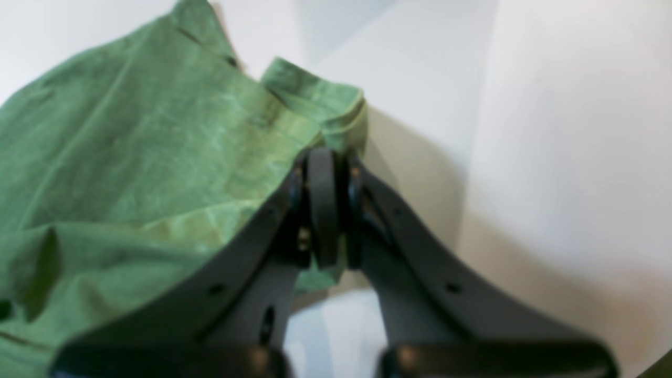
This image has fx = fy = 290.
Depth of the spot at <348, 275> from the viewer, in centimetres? 18.4
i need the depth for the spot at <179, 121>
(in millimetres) 169
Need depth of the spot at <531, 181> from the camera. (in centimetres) 20.2
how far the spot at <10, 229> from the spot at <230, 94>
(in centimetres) 14.2
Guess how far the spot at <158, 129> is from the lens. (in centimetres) 16.7
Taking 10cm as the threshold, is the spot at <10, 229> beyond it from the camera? yes
